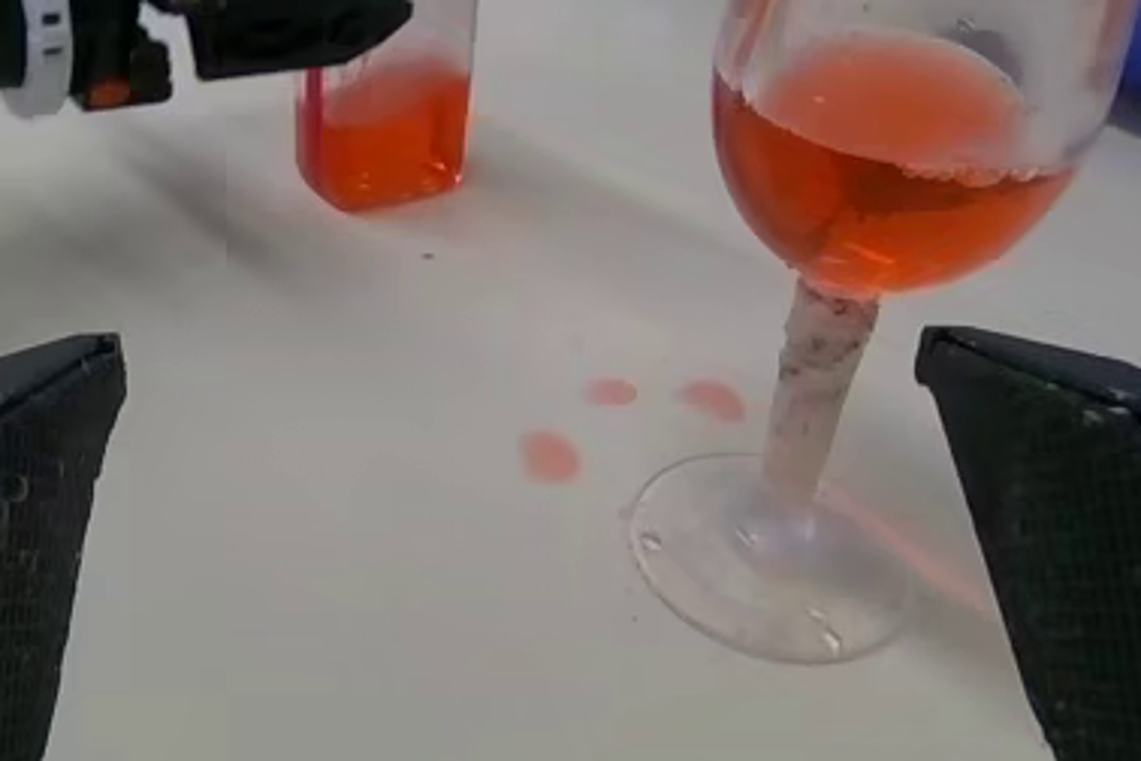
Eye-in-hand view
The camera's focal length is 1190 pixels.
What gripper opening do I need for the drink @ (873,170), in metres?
0.054 m
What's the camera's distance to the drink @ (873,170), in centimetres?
21.5 cm
